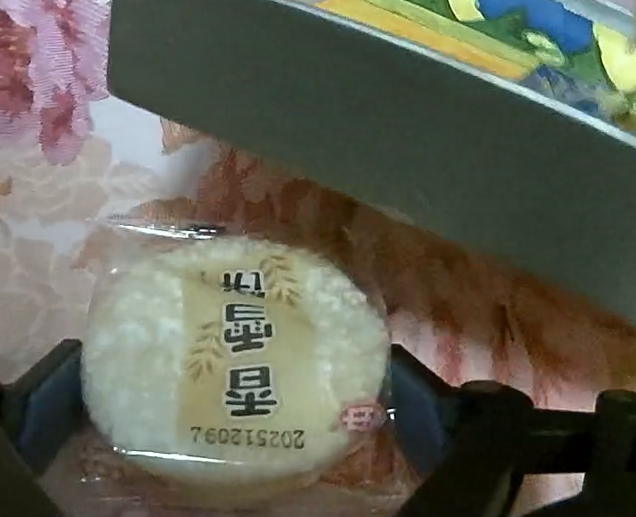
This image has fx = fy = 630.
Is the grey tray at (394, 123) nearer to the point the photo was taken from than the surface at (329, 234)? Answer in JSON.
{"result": true}

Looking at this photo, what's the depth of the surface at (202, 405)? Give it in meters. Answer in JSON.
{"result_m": 0.123}

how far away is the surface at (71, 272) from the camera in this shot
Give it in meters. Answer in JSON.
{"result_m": 0.185}

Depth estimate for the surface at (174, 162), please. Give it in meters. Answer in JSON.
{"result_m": 0.219}

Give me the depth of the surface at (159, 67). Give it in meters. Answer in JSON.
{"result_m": 0.136}

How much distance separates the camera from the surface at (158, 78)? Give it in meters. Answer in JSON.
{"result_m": 0.138}

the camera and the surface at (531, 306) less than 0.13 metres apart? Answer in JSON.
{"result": false}

